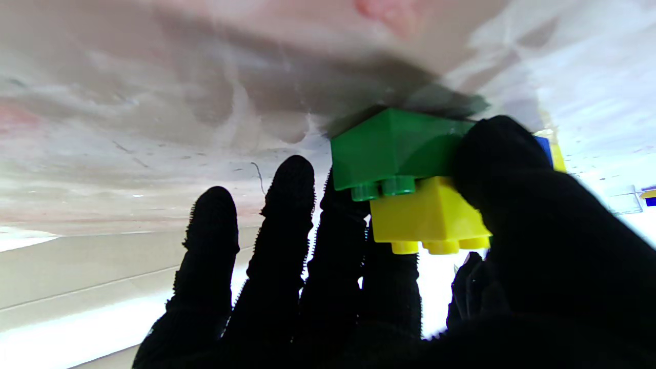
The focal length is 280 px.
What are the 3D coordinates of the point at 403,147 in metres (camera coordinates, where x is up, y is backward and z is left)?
(0.010, -0.076, -0.023)

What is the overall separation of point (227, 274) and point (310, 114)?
0.073 m

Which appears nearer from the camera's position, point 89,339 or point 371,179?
point 371,179

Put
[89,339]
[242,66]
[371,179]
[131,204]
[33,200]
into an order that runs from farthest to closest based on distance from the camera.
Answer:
[89,339] > [131,204] > [33,200] > [371,179] > [242,66]

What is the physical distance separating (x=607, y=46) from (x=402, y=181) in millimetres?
57

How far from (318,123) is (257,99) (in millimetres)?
24

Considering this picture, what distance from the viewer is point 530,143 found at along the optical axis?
7.0 cm

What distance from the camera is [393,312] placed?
9.9cm

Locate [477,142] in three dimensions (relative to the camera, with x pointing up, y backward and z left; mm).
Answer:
(11, -75, -43)

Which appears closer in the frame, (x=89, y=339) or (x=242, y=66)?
(x=242, y=66)

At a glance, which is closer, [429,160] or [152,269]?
[429,160]

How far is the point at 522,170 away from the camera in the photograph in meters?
0.063

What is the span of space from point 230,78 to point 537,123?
0.119 metres

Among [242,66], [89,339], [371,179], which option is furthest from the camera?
[89,339]

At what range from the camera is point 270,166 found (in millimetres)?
137

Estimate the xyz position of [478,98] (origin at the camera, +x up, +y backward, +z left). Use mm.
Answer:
(26, -85, -49)

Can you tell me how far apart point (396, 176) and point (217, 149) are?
68 millimetres

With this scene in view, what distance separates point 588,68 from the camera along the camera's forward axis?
0.243 feet

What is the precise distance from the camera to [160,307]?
1.201ft

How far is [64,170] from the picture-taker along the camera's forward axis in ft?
0.368

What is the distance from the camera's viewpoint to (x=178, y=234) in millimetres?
402

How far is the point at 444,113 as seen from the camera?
0.095 meters
